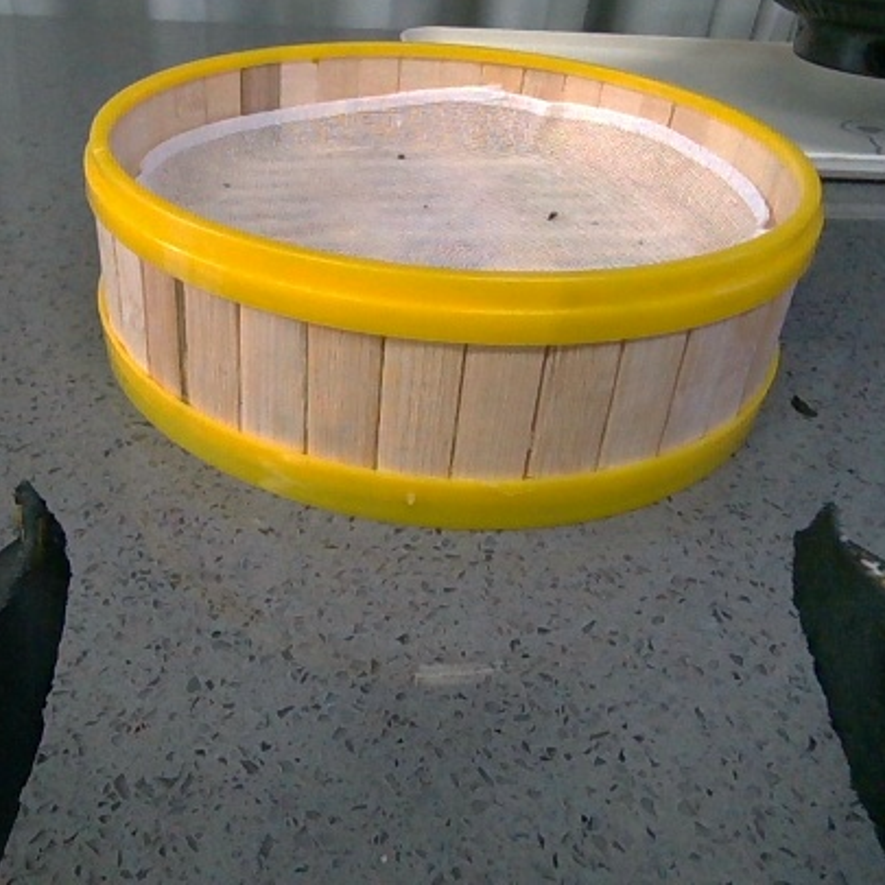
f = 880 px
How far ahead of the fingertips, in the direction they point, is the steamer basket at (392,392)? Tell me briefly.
0.089 m.
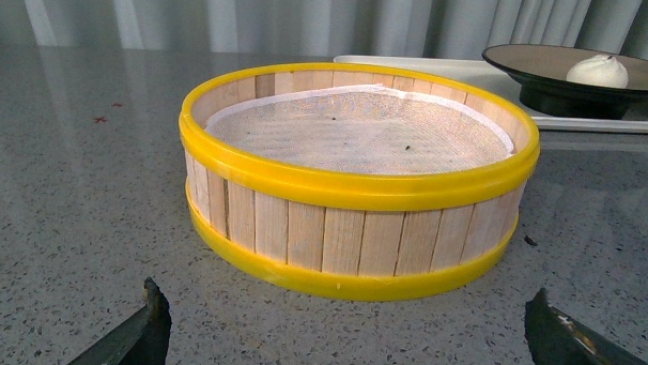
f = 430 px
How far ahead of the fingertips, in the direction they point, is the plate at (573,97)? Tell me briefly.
0.361 m.
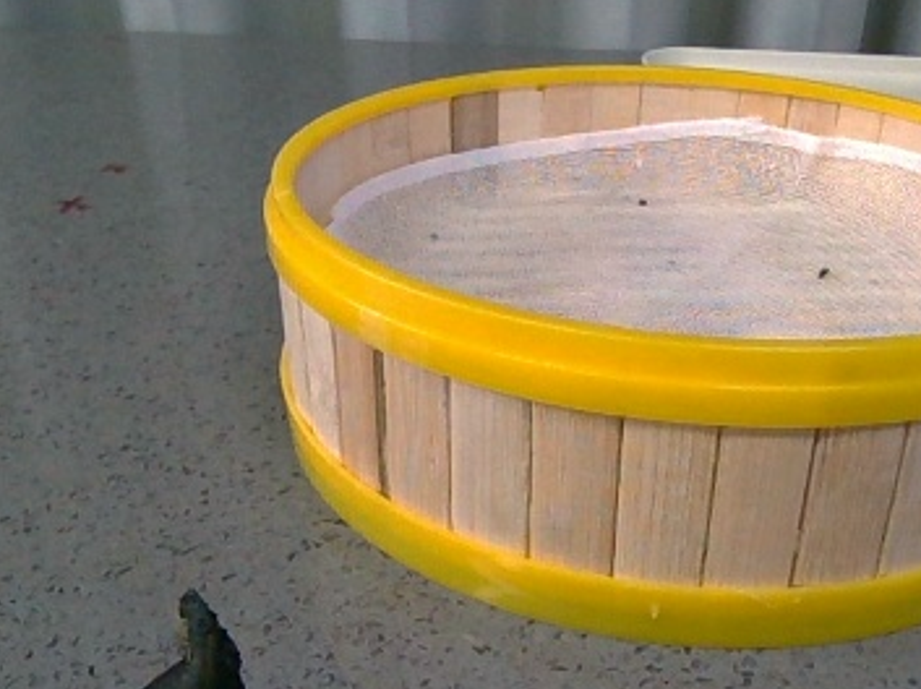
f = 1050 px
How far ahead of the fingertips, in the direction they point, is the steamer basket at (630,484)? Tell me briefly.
0.088 m.
